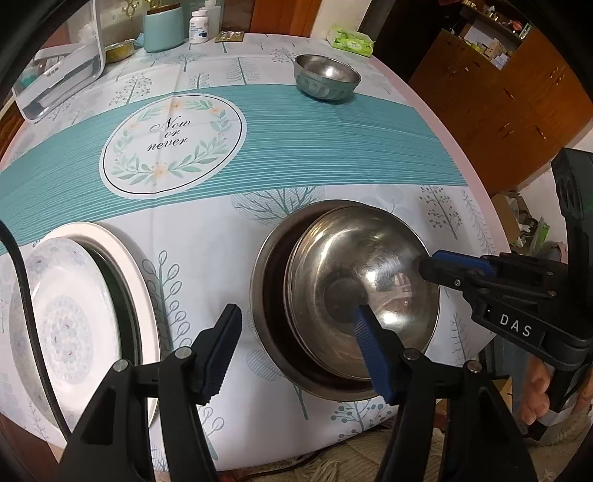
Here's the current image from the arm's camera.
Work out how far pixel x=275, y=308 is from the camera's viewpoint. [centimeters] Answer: Roughly 13.5 centimeters.
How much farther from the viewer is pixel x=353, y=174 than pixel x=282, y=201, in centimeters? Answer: Roughly 3.7 centimeters.
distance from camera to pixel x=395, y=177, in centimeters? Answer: Roughly 28.1 centimeters.
